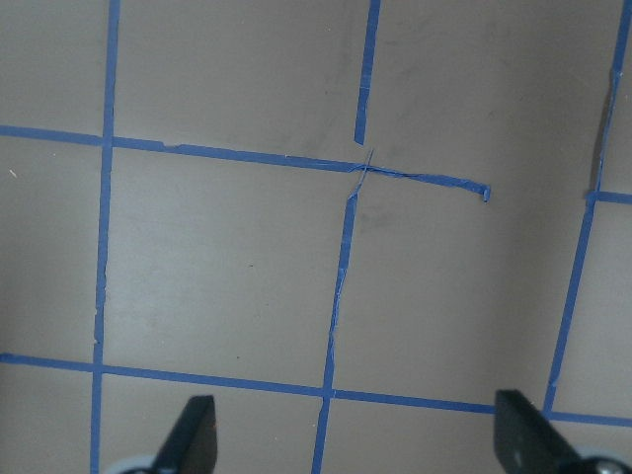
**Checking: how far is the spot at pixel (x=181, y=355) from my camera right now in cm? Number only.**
48.8

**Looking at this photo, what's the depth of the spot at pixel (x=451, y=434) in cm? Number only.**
50.2

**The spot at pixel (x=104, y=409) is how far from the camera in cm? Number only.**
49.9

